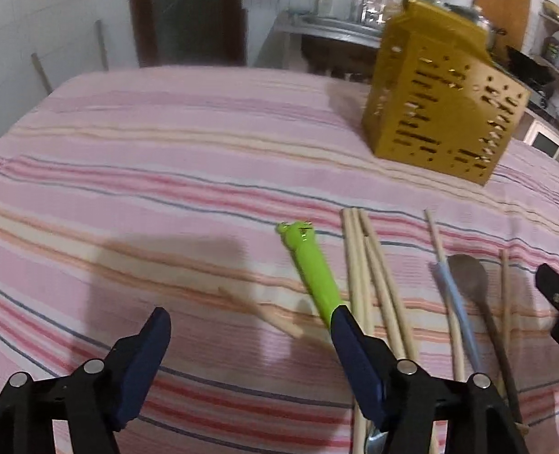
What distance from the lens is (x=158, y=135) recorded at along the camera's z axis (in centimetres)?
23.8

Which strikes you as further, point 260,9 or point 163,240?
point 260,9

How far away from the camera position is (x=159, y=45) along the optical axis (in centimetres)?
127.0

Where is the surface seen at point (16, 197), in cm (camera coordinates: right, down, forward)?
(-23.8, -3.2, 17.1)

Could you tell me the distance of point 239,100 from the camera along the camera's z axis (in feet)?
0.964

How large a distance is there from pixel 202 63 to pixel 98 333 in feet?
5.352

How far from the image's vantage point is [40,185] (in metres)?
0.183

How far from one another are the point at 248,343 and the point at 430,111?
237mm

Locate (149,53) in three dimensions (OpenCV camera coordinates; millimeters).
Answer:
(-728, -1041, 1295)

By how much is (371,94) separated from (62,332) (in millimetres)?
336

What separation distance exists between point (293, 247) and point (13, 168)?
0.300 metres

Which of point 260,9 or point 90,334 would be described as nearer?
point 90,334

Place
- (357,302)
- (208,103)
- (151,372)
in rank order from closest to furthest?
(151,372) → (357,302) → (208,103)

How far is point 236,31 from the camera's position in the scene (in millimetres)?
1217

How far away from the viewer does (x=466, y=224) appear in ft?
0.679

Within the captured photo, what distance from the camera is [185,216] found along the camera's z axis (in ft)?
0.592

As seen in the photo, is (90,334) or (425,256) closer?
(90,334)

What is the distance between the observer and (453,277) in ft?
0.554

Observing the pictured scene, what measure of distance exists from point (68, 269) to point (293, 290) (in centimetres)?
14.4

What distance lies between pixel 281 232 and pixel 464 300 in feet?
0.450

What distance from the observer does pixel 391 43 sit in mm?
202

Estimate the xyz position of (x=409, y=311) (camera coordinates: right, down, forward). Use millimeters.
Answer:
(80, 50, 153)

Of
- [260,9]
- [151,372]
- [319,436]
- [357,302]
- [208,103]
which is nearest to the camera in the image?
[151,372]
